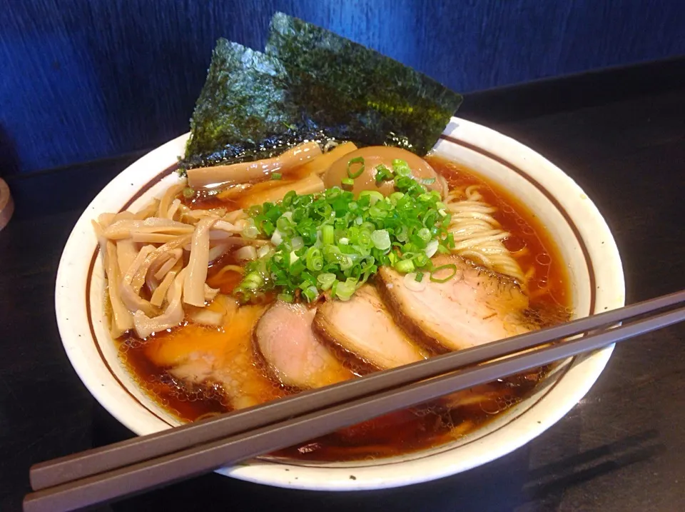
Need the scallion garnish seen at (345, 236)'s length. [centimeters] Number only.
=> 8.6
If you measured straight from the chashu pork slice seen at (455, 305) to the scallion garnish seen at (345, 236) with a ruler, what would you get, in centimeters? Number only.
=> 5.2
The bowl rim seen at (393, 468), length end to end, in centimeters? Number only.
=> 18.8
